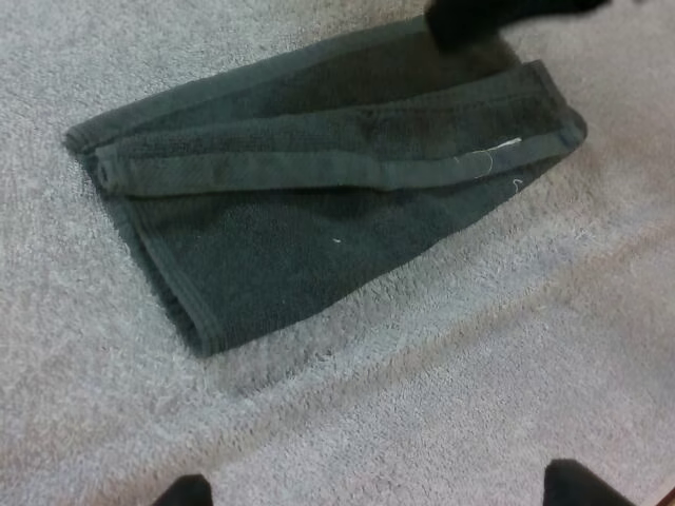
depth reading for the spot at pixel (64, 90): 11 inches
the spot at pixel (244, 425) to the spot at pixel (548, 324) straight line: 7 inches
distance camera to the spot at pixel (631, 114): 18 inches
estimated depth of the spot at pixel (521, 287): 14 inches
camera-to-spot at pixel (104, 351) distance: 10 inches
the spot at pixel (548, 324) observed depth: 14 inches
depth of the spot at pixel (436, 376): 13 inches
